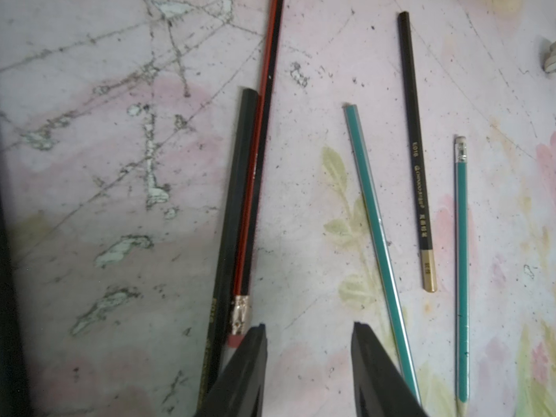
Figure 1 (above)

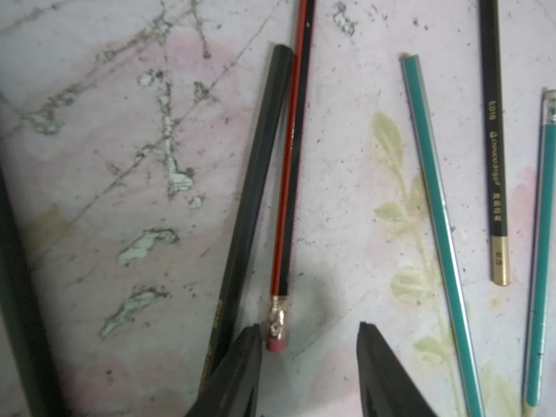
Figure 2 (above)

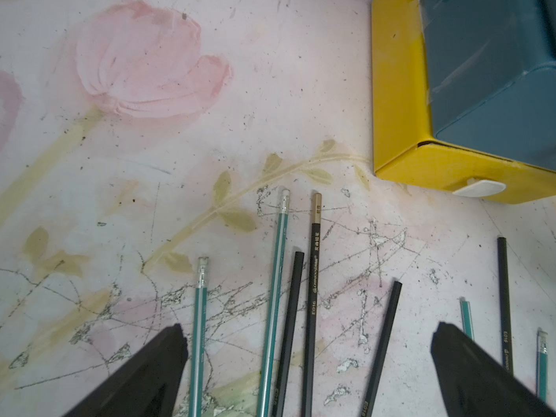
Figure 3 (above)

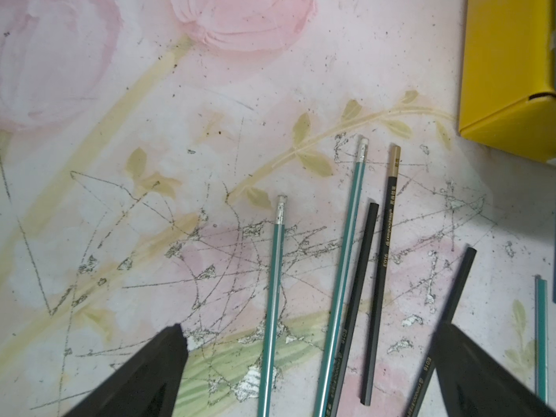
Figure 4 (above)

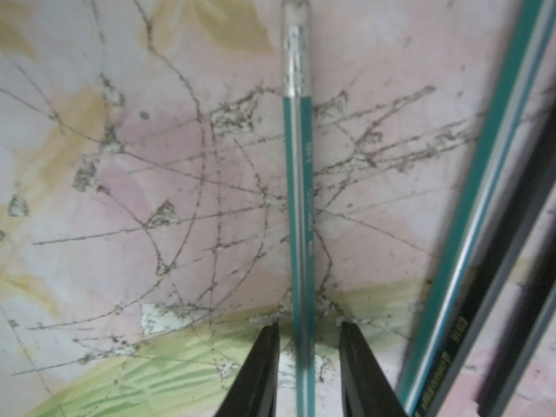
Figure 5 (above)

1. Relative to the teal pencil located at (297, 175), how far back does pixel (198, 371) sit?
1.6 inches
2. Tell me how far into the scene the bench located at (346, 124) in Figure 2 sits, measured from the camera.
4.3 inches
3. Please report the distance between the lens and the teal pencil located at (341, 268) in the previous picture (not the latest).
7.5 inches
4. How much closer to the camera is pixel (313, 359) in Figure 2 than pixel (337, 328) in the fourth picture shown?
2.9 inches
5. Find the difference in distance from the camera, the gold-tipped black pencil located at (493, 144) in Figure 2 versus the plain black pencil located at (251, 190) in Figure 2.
1.1 inches
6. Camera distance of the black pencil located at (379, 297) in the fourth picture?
7.5 inches
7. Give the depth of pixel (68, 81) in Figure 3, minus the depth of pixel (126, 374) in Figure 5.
3.4 inches
